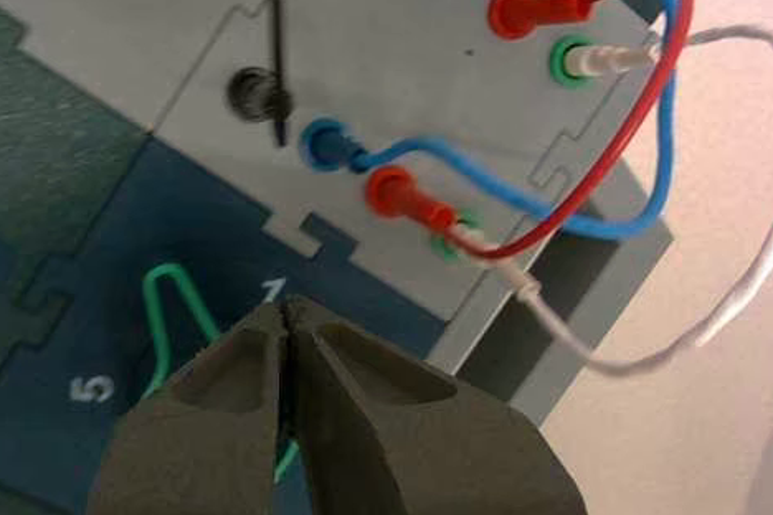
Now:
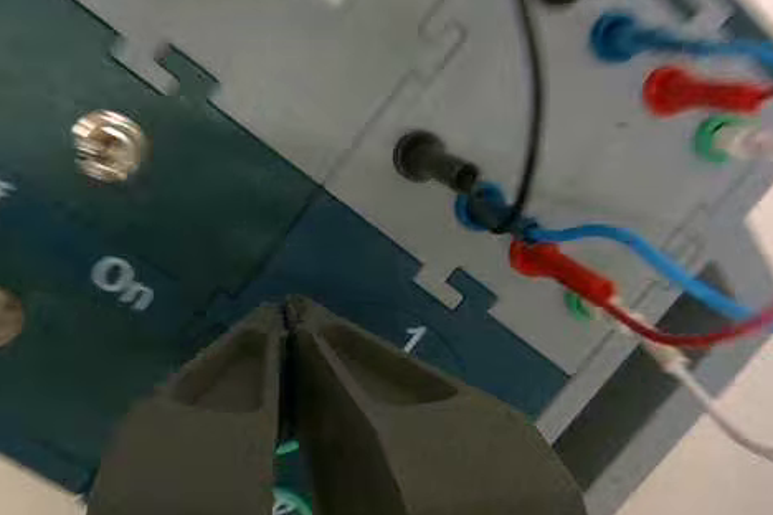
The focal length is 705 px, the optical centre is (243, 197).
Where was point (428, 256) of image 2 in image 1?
[276, 203]
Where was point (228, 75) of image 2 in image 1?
[36, 21]
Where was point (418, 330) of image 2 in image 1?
[276, 283]
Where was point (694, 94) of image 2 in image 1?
[537, 12]
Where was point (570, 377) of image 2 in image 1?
[447, 323]
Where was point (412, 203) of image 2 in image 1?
[251, 147]
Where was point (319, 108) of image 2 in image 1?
[139, 50]
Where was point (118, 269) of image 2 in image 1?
out of view
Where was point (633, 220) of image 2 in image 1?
[493, 152]
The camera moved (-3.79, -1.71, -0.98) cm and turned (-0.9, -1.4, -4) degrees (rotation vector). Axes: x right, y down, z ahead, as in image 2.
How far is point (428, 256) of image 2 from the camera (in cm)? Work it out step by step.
Match in image 1: (276, 203)
Lens distortion: small
With the camera's turn undone = (276, 203) rotated by (0.9, 1.4, 4) degrees = (293, 195)
Shift in x = 293 − 428 = -135 px
Pixels from centre = 293 − 243 = 50 px
Depth = (focal length × move right − pixels from centre × move ahead) / shift = (705 × (-3.79) − 50 × (-0.98)) / (-135) = (-2671.95 − (-49)) / (-135) = -2622.95 / (-135) = 19.4 cm
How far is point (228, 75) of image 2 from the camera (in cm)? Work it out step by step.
Match in image 1: (36, 21)
Lens distortion: small
With the camera's turn undone = (36, 21) rotated by (0.9, 1.4, 4) degrees = (67, -3)
Shift in x = 67 − 228 = -161 px
Pixels from centre = 67 − 243 = -176 px
Depth = (focal length × move right − pixels from centre × move ahead) / shift = (705 × (-3.79) − (-176) × (-0.98)) / (-161) = (-2671.95 − 172.48) / (-161) = -2844.43 / (-161) = 17.7 cm
